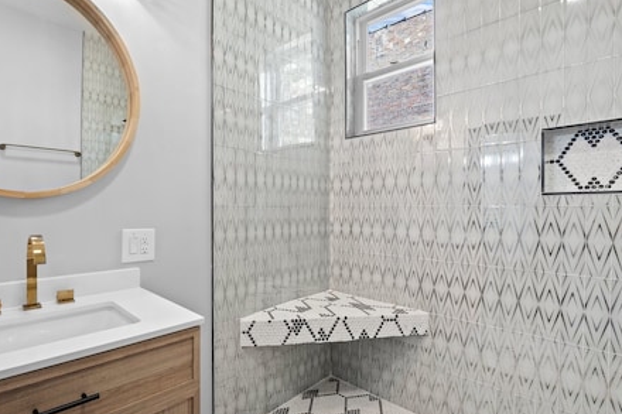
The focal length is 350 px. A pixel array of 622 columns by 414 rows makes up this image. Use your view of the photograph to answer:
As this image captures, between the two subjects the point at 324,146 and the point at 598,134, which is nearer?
the point at 598,134

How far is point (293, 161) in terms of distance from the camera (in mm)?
2109

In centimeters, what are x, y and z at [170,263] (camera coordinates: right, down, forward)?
(-62, 25, 146)

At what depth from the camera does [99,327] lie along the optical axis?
1.07m

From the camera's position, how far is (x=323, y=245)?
2.34 metres

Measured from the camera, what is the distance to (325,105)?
2356 millimetres

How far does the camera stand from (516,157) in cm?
174

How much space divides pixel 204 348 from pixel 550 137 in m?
1.79

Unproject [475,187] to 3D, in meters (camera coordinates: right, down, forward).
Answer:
(0.76, -0.09, 1.83)

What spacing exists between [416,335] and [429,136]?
3.45 ft

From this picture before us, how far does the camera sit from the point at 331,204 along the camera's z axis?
2384 mm

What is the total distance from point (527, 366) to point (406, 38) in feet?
5.86

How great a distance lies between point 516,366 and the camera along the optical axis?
68.0 inches

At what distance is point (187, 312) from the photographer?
3.47ft

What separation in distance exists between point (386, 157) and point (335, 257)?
0.71 metres

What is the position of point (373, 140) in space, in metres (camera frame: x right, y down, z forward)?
(0.34, -0.39, 2.18)

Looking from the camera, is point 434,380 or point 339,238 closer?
point 434,380

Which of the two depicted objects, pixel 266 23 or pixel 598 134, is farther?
pixel 266 23

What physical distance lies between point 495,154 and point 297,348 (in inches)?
57.7

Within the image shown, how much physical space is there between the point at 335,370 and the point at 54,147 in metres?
2.09

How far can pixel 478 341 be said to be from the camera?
1822 mm

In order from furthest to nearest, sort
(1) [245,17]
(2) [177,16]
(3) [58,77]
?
(1) [245,17] > (2) [177,16] > (3) [58,77]

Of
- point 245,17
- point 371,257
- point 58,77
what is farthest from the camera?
point 371,257
